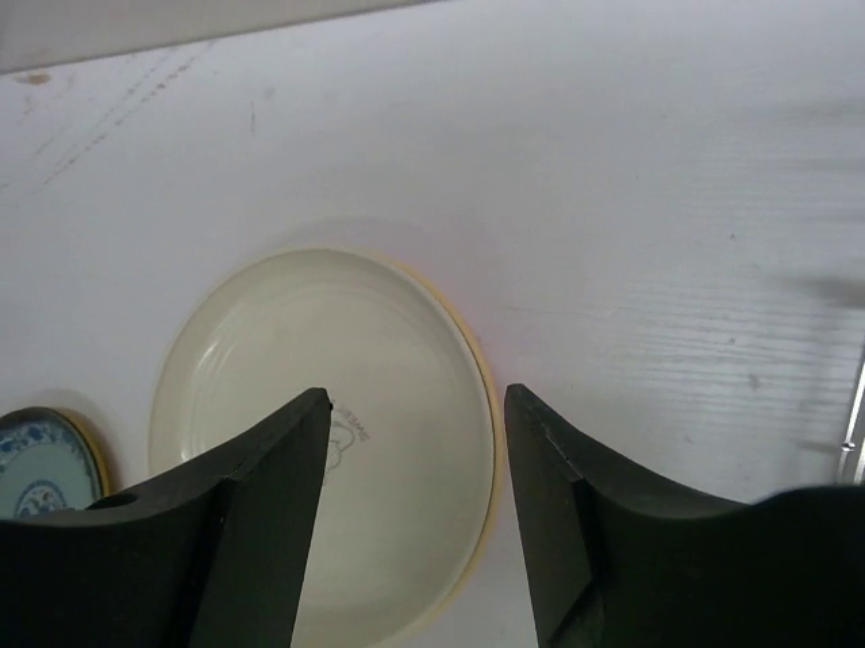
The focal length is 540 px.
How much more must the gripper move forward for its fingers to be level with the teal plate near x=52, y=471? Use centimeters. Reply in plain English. Along where the gripper points, the separation between its tips and the teal plate near x=52, y=471 is 8.0 centimeters.
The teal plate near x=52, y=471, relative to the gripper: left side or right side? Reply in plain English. The teal plate near x=52, y=471 lies to the gripper's left.
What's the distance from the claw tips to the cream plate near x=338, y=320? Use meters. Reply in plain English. From the end effector fingertips to the cream plate near x=338, y=320 it is 0.159 meters.
